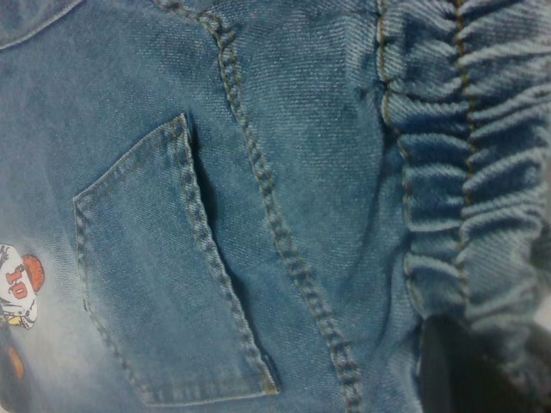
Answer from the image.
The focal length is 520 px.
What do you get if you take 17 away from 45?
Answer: 28
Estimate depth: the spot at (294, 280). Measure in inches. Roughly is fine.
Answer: 7
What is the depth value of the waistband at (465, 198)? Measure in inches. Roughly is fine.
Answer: 5
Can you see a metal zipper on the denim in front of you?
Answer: No
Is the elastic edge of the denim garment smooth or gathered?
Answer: Gathered
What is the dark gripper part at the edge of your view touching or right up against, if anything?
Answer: The denim garment
